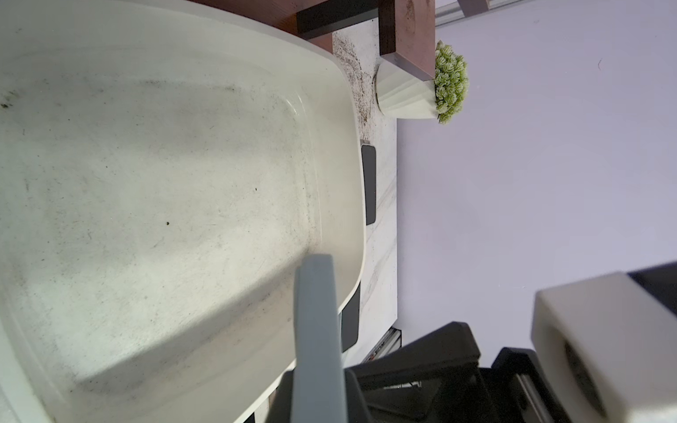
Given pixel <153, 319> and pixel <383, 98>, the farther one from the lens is pixel <383, 98>.
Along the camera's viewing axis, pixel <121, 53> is 21.2 cm out.
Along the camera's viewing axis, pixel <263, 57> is 27.7 cm out.
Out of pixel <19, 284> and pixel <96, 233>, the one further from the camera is pixel <96, 233>.
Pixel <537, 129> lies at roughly 65.4 cm from the camera.
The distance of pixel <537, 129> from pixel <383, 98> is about 33.1 cm.
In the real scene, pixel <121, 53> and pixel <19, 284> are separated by 16.0 cm, point to point.
